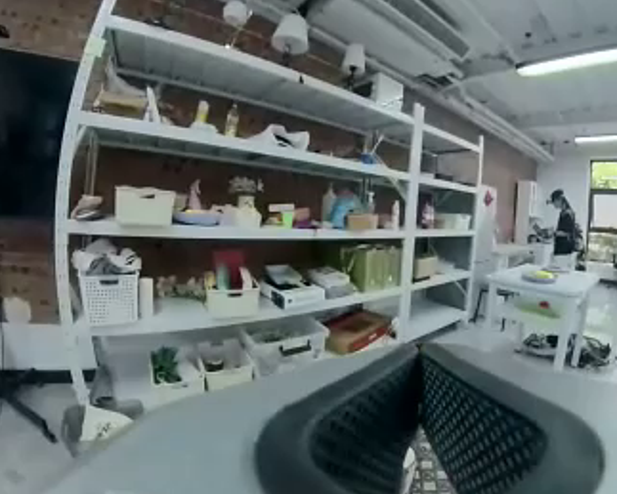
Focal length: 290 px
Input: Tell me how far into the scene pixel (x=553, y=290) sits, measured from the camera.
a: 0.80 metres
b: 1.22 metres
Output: b
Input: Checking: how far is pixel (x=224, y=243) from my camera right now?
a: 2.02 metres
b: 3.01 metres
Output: a
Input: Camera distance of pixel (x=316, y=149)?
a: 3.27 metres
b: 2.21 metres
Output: b
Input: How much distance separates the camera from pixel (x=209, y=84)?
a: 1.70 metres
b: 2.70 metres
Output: a
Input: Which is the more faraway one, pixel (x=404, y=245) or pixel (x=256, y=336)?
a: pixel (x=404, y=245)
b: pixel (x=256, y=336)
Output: a
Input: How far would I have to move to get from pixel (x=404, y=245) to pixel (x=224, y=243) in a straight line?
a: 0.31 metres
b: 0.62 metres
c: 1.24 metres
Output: c
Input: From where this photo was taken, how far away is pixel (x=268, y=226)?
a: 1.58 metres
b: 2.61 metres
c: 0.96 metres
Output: a
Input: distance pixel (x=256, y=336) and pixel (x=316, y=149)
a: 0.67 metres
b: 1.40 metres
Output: b
